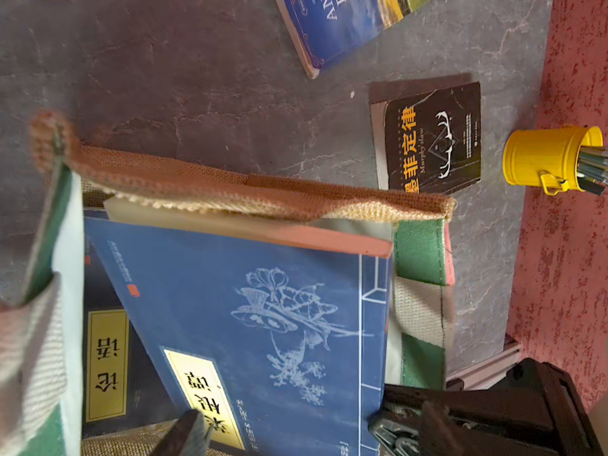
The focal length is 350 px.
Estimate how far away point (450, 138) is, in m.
0.505
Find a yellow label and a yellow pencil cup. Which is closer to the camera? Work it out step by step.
Yellow label: at (194, 370), depth ≈ 19.9 cm
Yellow pencil cup: at (543, 150), depth ≈ 56.1 cm
Comparison: 19.9 < 56.1
Closer to the camera: yellow label
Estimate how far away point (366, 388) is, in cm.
16.4
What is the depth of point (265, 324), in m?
0.161
